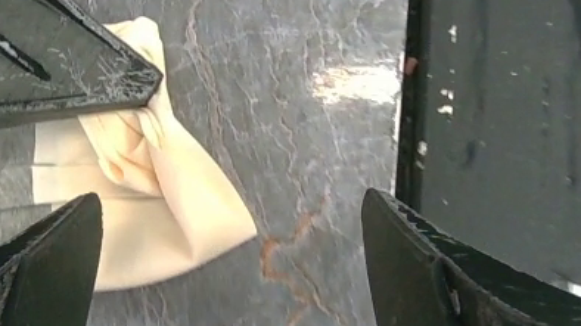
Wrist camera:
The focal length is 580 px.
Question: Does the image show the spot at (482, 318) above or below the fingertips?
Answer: In the image, the spot at (482, 318) is below the fingertips.

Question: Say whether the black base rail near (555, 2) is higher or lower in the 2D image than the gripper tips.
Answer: In the 2D image, the black base rail near (555, 2) appears higher than the gripper tips.

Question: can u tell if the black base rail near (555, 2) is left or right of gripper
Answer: Looks like right.

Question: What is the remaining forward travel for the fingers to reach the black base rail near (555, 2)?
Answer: About 0.071 m, forward only.

